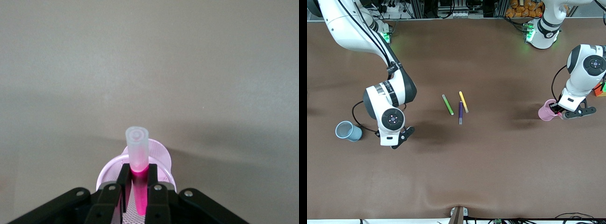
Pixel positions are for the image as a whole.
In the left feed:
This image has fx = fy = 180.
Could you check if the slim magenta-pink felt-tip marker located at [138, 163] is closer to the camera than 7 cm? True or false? false
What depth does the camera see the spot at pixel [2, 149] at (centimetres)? 31.7 cm
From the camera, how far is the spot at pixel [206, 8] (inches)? 10.6 in
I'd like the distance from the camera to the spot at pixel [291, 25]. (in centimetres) 25.8 cm
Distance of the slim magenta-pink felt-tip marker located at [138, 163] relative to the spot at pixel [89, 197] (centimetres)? 3.9 cm
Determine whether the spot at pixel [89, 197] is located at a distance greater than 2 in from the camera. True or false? true
